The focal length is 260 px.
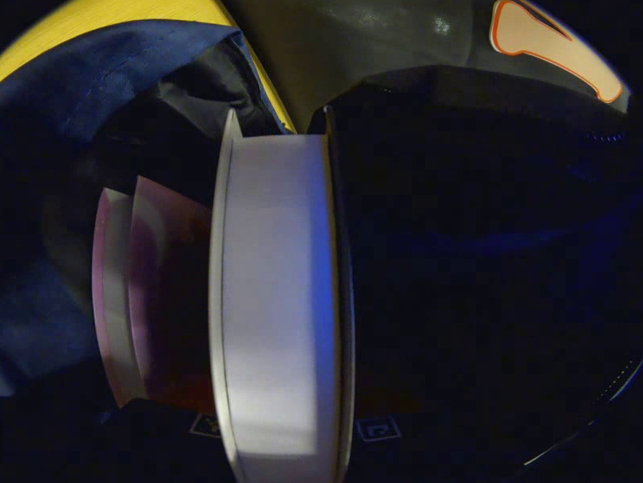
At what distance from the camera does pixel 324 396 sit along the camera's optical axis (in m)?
0.06

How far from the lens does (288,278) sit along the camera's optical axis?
69mm

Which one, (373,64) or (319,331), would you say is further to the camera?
(373,64)

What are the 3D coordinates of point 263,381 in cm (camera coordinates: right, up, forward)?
(-1.6, -4.6, 6.3)

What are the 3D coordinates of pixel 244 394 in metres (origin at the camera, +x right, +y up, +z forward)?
(-0.022, -0.053, 0.062)

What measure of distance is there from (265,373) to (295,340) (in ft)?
0.05

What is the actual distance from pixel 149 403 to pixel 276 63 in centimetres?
41.9

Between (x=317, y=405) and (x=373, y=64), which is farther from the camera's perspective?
(x=373, y=64)

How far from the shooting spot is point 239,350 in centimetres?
6.5

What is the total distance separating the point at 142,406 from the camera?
0.192 feet

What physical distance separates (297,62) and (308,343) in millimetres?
380

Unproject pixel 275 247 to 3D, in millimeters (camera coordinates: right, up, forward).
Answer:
(-13, -2, 70)

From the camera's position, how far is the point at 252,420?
2.37 inches

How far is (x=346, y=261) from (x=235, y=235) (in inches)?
1.28

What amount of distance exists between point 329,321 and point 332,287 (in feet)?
0.04

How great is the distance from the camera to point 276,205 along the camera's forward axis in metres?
0.07

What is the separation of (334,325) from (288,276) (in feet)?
0.07

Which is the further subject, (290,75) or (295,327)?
(290,75)

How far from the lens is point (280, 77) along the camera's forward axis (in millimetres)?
309

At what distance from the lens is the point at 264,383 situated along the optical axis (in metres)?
0.06

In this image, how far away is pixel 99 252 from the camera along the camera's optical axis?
0.08m
